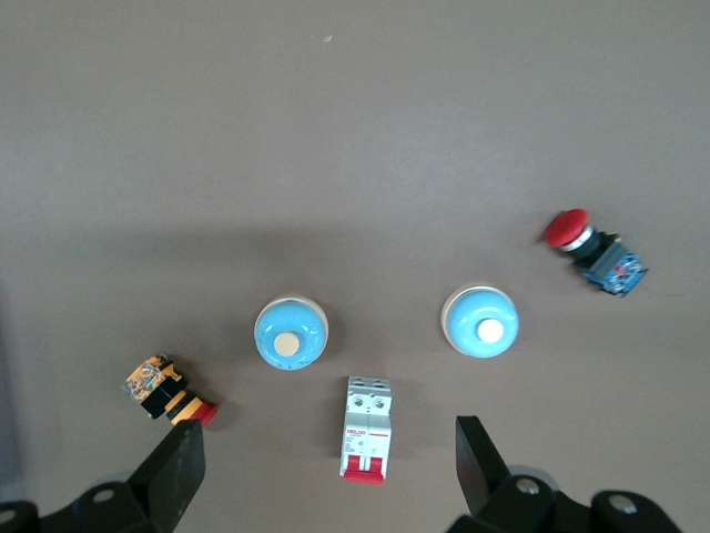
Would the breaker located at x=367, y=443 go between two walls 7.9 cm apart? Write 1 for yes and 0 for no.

1

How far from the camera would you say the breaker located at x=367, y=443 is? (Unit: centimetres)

33.4 cm

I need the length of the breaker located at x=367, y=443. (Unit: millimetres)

86 mm

